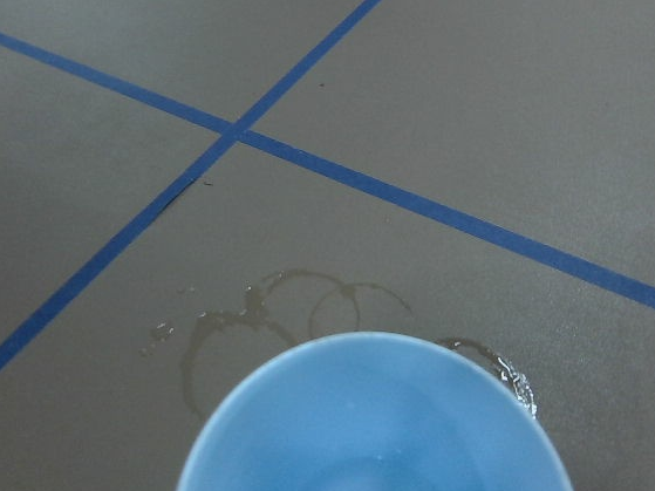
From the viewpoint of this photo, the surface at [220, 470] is 5.1 in away.
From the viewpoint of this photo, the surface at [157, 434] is 7.9 in away.
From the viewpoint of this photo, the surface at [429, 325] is 8.6 in away.
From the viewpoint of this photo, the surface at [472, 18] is 13.5 in away.
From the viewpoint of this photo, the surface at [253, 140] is 11.5 in away.
